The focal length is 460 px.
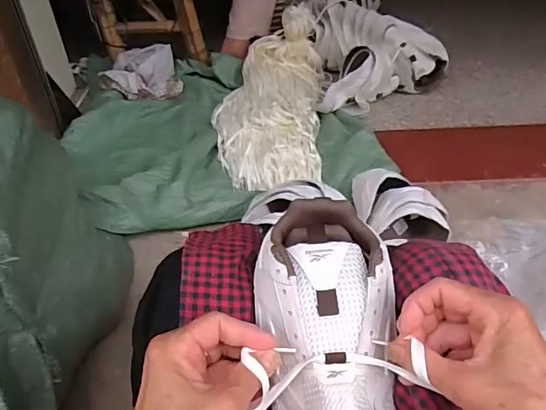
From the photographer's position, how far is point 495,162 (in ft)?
3.459

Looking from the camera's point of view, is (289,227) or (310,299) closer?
(310,299)

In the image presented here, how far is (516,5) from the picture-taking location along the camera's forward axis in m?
1.730

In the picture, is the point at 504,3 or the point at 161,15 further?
the point at 504,3

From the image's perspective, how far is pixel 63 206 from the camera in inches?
29.82

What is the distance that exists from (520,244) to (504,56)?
0.827m

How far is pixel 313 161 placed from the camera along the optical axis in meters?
1.064

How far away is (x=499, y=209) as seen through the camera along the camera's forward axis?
0.974m

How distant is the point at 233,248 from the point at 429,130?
0.842 m

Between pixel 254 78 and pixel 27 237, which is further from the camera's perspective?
pixel 254 78

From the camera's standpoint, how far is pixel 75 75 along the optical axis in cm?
142.0

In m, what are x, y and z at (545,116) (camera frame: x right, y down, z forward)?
(0.653, -0.212, 1.176)

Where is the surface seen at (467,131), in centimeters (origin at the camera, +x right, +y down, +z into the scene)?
(45.1, -17.1, 112.5)

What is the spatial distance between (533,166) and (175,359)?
991mm

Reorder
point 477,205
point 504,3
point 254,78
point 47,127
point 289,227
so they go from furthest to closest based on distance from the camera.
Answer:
point 504,3 > point 254,78 > point 47,127 > point 477,205 > point 289,227

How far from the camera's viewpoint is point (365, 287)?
364mm

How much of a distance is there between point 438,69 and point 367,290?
1.055 meters

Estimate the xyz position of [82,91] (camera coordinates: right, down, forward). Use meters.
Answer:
(-0.571, -0.339, 1.363)

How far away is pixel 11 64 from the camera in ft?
3.425

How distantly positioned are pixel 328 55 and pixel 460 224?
675 mm

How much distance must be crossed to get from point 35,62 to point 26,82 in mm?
52

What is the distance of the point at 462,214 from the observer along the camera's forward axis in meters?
0.956

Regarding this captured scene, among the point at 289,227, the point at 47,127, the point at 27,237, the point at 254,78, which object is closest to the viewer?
the point at 289,227
